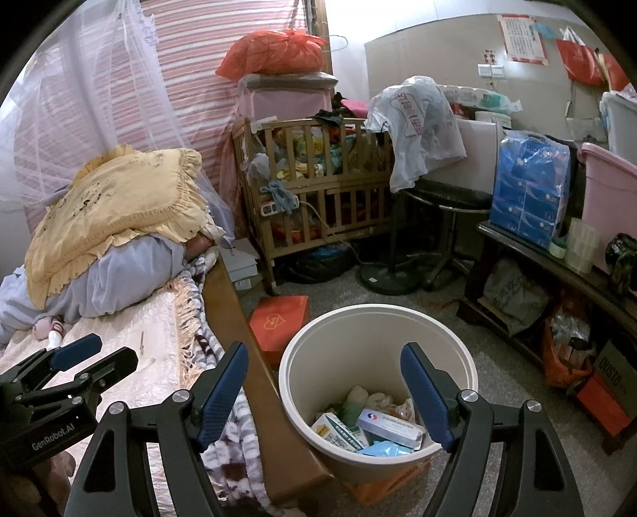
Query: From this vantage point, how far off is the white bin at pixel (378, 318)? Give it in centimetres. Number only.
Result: 40.5
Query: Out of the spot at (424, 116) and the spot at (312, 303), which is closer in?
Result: spot at (424, 116)
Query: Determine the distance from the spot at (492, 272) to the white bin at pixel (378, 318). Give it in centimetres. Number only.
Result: 72.1
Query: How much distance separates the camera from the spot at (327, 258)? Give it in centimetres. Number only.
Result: 123.2
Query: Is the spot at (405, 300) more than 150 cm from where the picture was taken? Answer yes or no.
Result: No.
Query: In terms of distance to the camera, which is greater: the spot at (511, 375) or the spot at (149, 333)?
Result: spot at (511, 375)
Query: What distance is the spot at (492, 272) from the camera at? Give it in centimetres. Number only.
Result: 80.9
